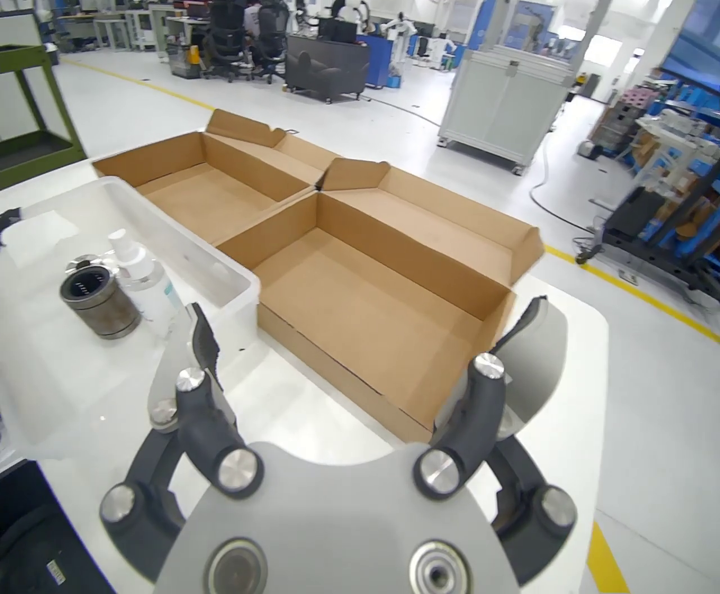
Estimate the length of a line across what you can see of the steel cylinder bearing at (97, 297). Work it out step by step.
Actual size ≈ 8.4 cm
Edge pixels: (73, 272), (130, 331)
Apparent size = sqrt((130 - 73)^2 + (331 - 272)^2) = 82 px
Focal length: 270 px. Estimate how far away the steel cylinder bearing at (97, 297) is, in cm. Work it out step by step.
Depth = focal length * actual size / apparent size = 270 * 8.4 / 82 = 27.7 cm
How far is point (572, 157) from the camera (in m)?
2.933
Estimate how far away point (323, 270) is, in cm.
41.1
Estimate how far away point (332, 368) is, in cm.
27.1
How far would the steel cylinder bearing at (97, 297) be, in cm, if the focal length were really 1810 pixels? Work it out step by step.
Depth = focal length * actual size / apparent size = 1810 * 8.4 / 82 = 185.4 cm
